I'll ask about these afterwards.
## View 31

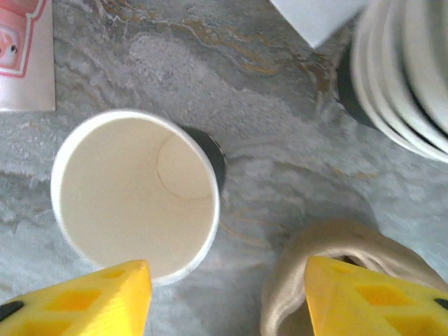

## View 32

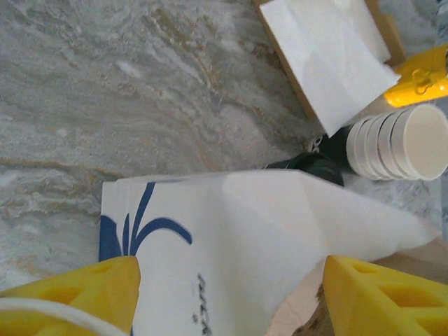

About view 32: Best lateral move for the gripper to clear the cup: left.
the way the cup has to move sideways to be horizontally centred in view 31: right.
